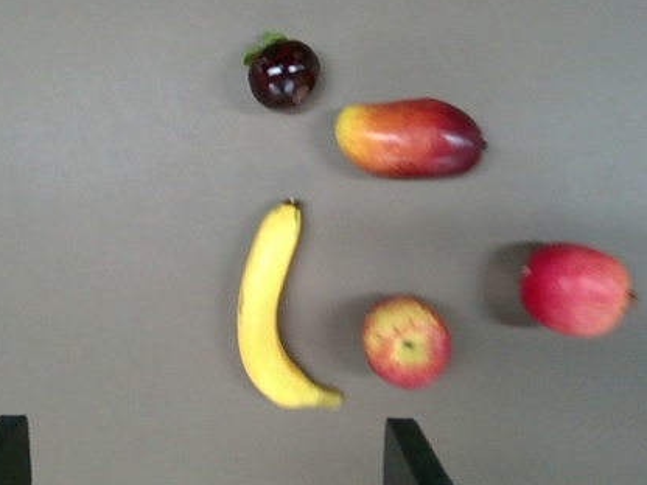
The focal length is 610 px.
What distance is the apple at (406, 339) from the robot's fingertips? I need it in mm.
Around 356 mm.
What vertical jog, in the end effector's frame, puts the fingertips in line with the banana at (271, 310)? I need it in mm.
48 mm down.
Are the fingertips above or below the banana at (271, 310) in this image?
Below.
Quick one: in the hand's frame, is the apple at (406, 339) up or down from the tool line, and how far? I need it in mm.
62 mm down.
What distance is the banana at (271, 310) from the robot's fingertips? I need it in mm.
Around 370 mm.
